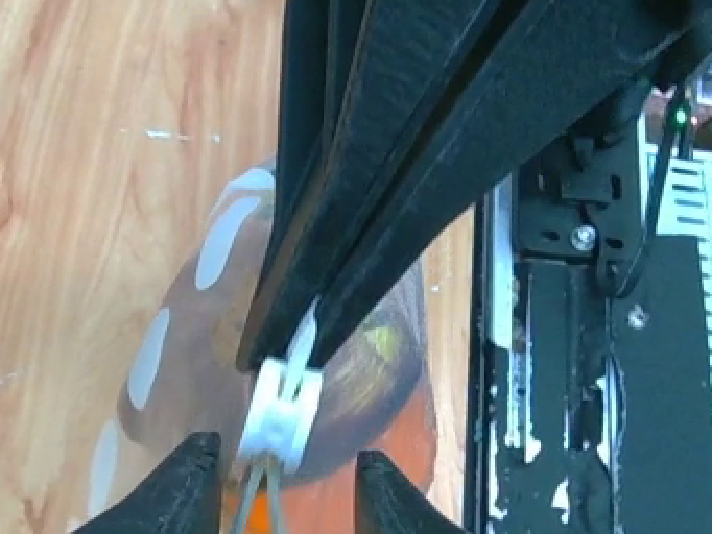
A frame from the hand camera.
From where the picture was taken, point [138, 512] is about 0.10 m away.
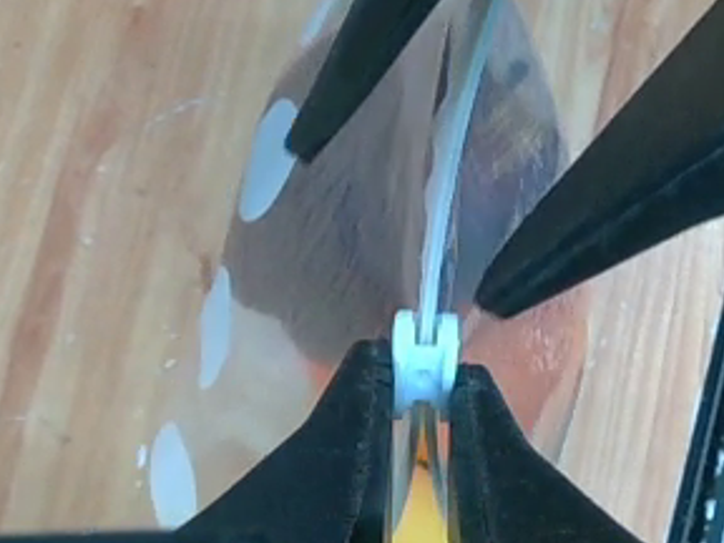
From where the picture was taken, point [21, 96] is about 0.40 m away.
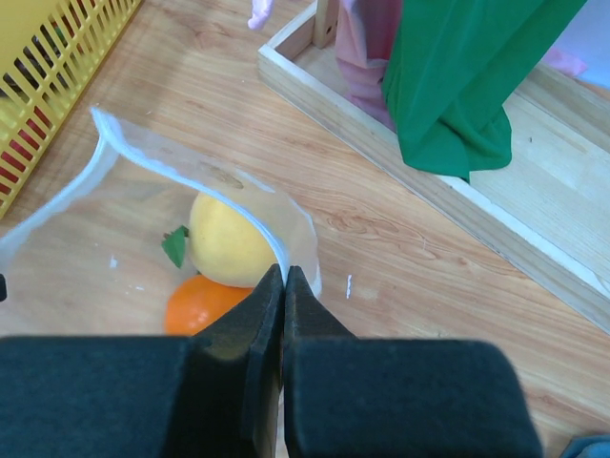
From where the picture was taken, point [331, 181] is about 0.44 m away.
